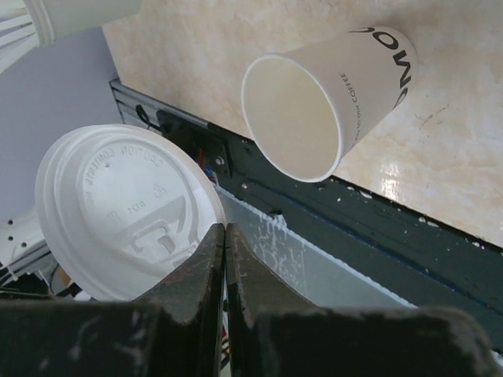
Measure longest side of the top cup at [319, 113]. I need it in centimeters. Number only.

12.1

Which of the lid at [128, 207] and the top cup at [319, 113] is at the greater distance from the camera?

top cup

